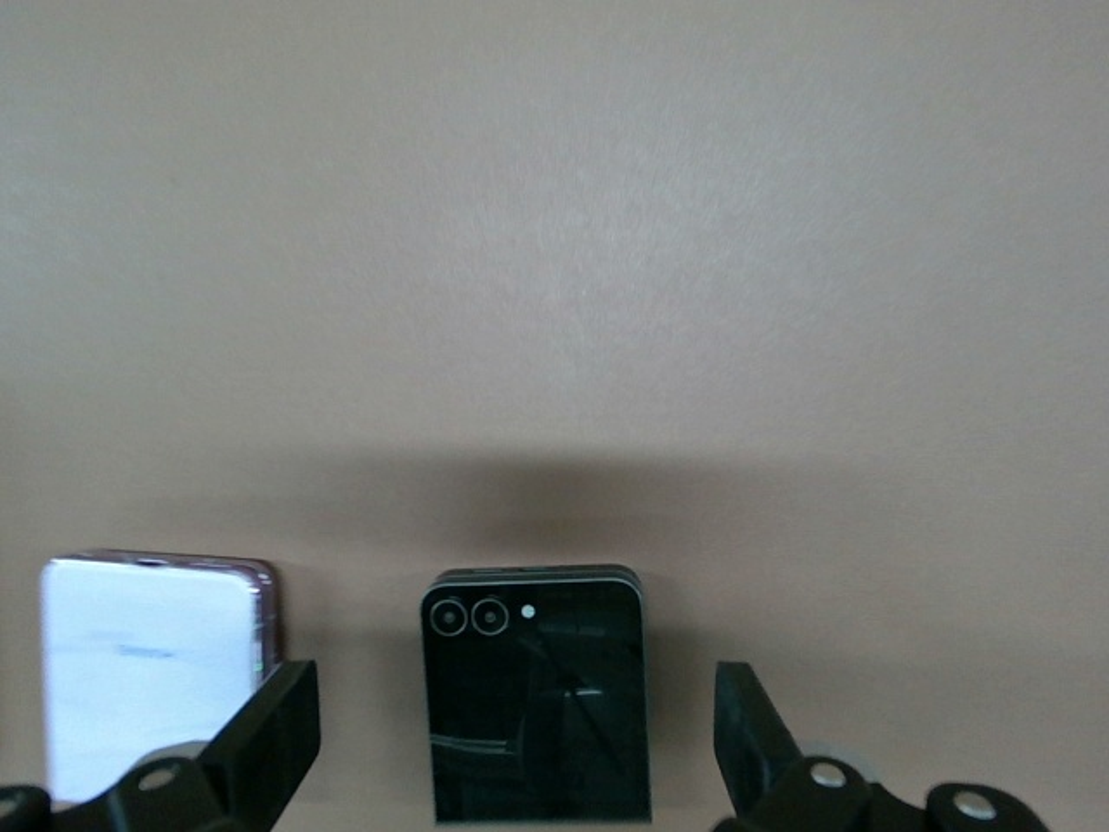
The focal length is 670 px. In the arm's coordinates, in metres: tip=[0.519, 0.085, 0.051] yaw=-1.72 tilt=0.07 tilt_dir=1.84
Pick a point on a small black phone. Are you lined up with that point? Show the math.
Small black phone: at (538, 711)
Where the gripper would land: (535, 611)
Gap right in the image ≈ 0.000 m
Gap up in the image ≈ -0.032 m
Image right, in the arm's axes = (cos(yaw), sin(yaw)) = (cos(-1.72), sin(-1.72)) = (-0.149, -0.989)
Image up, in the arm's axes = (-sin(yaw), cos(yaw)) = (0.989, -0.149)
Move = gap right · image right + gap up · image up = 0.000 · (-0.149, -0.989) + (-0.032) · (0.989, -0.149) = (-0.032, 0.005) m
New position = tip + move = (0.519, 0.085) + (-0.032, 0.005) = (0.487, 0.090) m
Distance to move = √((-0.032)² + 0.005²) = 0.032 m
Lined up (within 0.02 m)? 0.032 ≥ 0.02, so no
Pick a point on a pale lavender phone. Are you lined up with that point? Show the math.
Pale lavender phone: at (148, 666)
Where the gripper would land: (535, 611)
Gap right in the image ≈ -0.129 m
Gap up in the image ≈ -0.022 m
Image right, in the arm's axes = (cos(yaw), sin(yaw)) = (cos(-1.72), sin(-1.72)) = (-0.149, -0.989)
Image up, in the arm's axes = (-sin(yaw), cos(yaw)) = (0.989, -0.149)
Move = gap right · image right + gap up · image up = -0.129 · (-0.149, -0.989) + (-0.022) · (0.989, -0.149) = (-0.003, 0.131) m
New position = tip + move = (0.519, 0.085) + (-0.003, 0.131) = (0.516, 0.216) m
Distance to move = √((-0.003)² + 0.131²) = 0.131 m
Lined up (within 0.02 m)? 0.131 ≥ 0.02, so no
